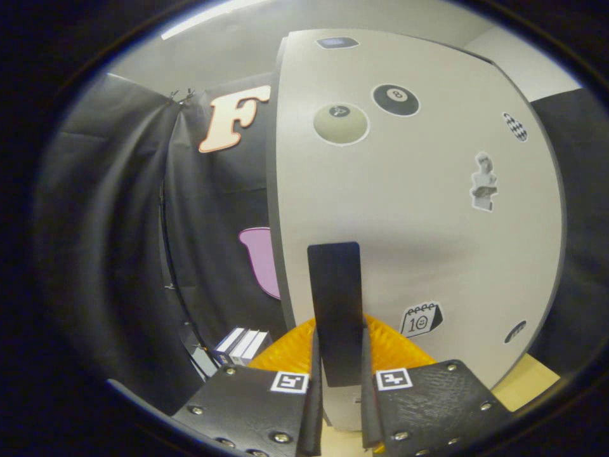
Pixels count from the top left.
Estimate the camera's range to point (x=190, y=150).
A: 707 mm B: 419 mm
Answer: A
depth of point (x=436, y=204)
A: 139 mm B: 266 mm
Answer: A
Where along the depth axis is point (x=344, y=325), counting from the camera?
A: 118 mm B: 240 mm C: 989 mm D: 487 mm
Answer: A
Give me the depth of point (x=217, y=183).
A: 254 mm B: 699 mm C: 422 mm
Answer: B
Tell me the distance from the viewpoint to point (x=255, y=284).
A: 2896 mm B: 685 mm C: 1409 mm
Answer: B
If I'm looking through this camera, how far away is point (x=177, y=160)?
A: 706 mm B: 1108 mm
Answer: A
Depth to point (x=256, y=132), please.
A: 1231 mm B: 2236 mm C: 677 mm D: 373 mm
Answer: C
